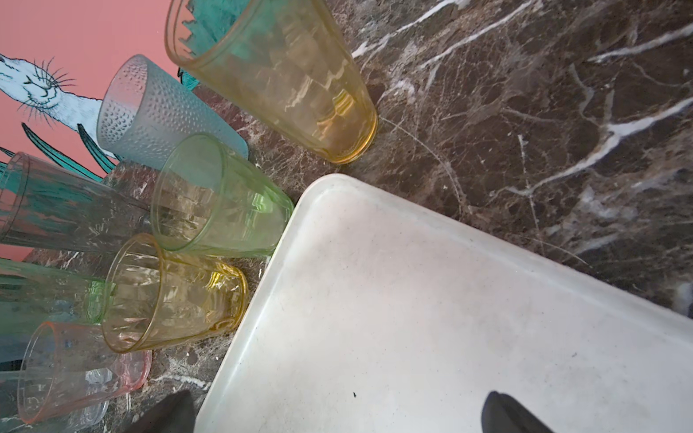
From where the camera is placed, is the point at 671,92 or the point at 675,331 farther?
the point at 671,92

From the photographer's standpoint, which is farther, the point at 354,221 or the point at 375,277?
the point at 354,221

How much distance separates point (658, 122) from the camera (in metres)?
0.169

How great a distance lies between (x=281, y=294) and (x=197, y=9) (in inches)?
7.75

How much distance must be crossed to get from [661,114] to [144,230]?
0.456m

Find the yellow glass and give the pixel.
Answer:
[171, 291]

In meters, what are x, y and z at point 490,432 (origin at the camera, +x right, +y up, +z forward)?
(0.041, -0.058, 0.083)

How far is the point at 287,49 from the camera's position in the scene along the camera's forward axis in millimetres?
154

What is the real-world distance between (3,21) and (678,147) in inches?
23.22

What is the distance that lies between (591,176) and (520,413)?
153mm

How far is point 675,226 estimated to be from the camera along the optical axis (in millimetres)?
154

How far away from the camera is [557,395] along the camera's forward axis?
155 millimetres

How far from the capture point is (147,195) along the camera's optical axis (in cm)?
42.2

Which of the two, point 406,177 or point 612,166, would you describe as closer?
point 612,166

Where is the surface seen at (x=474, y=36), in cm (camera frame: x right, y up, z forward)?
(9.4, 12.4, 23.6)

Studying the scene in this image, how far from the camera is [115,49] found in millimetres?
378

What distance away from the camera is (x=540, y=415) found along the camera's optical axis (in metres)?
0.156

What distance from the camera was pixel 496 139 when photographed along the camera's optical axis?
0.680ft
